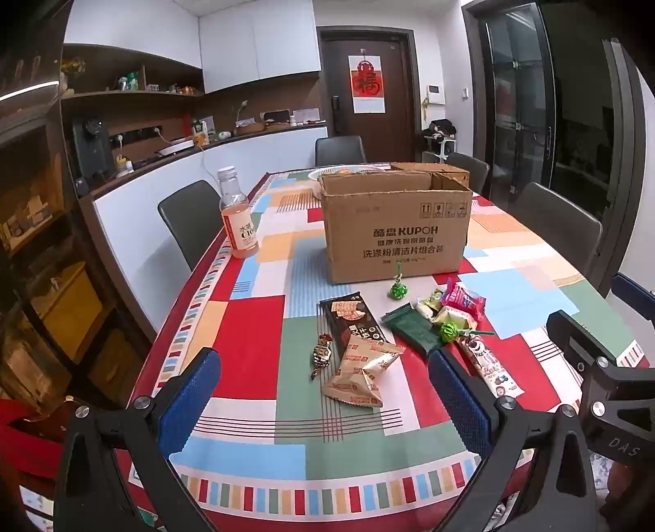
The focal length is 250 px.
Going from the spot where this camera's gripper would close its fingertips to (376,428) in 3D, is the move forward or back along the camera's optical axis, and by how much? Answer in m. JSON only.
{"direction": "forward", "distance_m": 0.087}

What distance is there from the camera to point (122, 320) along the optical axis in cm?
88.5

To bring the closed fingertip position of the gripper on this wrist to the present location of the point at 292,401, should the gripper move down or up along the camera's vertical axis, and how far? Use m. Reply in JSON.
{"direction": "down", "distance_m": 0.101}

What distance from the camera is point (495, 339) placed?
281 mm

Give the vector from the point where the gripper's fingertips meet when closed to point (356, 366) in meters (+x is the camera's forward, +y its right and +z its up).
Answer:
(0.111, 0.032, -0.053)

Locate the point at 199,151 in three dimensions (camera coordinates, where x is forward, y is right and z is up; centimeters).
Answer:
(139.8, -85.1, 86.1)

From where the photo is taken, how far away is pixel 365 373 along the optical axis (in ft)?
0.77

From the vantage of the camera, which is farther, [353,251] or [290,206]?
[290,206]

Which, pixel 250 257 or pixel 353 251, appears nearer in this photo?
pixel 353 251

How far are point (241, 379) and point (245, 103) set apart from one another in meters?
2.46

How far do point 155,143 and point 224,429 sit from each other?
2.06 metres

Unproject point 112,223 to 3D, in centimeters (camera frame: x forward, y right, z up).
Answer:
(70.0, -82.0, 21.3)

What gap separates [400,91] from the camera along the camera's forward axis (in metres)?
2.02

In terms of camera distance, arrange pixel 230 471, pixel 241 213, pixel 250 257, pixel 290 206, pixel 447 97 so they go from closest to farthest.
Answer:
pixel 230 471 → pixel 241 213 → pixel 250 257 → pixel 290 206 → pixel 447 97

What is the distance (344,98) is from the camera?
2079mm

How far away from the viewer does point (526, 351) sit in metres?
0.25

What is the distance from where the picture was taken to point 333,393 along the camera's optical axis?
0.821 feet

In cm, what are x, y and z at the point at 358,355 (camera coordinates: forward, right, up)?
(25.4, 3.5, -8.1)

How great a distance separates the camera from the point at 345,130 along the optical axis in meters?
2.28

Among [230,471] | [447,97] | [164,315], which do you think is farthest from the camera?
[447,97]

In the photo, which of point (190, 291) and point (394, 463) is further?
point (190, 291)

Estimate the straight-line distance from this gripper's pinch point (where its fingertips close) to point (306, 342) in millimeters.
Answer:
203

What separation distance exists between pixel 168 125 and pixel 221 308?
2.11 meters

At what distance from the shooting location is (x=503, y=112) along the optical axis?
4.098 ft

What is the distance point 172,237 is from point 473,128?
2.39m

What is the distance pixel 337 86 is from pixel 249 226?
2377mm

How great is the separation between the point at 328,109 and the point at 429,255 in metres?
2.28
